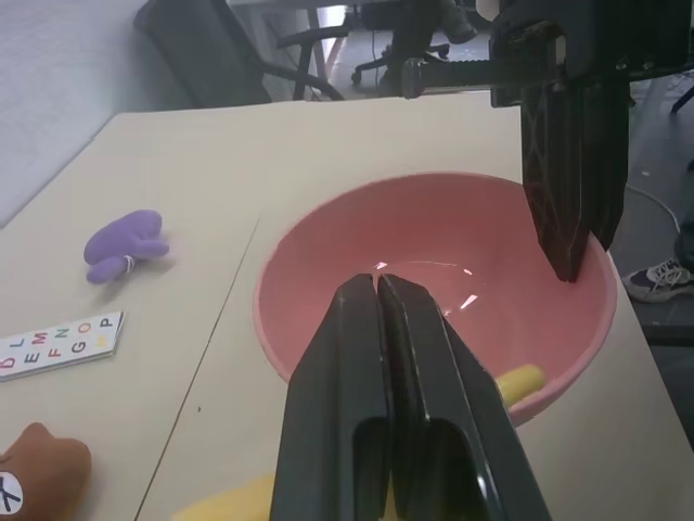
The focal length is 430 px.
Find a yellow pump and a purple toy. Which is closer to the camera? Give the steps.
Yellow pump: pixel (516, 382), depth ≈ 10.6 cm
Purple toy: pixel (127, 242), depth ≈ 50.3 cm
Compare the depths: 10.6 < 50.3
Closer to the camera: yellow pump
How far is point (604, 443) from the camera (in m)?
0.302
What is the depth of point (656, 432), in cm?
30.2
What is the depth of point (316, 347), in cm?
7.1
